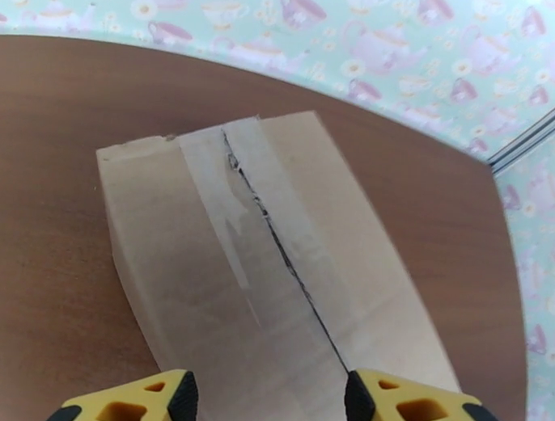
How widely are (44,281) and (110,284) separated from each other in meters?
0.065

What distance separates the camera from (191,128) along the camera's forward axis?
0.365m

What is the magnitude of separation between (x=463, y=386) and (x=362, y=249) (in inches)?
13.98

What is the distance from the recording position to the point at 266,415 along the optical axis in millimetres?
123

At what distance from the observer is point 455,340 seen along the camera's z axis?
39.1 cm

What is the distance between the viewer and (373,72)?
0.491m

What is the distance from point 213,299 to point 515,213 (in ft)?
2.423

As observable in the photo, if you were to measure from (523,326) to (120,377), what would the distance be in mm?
640

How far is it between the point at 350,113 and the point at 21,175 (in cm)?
44.2

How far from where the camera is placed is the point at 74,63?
0.339 meters

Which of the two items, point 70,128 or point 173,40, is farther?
point 173,40

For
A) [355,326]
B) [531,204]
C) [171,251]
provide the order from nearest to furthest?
[171,251], [355,326], [531,204]

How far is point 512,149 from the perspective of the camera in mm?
619

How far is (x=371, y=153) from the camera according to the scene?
0.466 metres

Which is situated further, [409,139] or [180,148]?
[409,139]

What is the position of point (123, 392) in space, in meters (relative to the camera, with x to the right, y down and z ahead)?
(-0.039, 0.046, 0.070)

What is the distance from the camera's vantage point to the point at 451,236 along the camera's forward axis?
47.0 centimetres

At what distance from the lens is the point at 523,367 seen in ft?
1.425

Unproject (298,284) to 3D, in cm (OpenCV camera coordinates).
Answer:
(1.0, 3.4, 15.6)

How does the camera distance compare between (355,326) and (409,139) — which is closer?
(355,326)

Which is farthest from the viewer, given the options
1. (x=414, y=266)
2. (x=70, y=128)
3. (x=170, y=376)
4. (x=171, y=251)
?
(x=414, y=266)

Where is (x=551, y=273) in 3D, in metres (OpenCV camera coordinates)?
(0.558, 0.127, 0.503)

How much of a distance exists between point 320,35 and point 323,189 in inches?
13.50
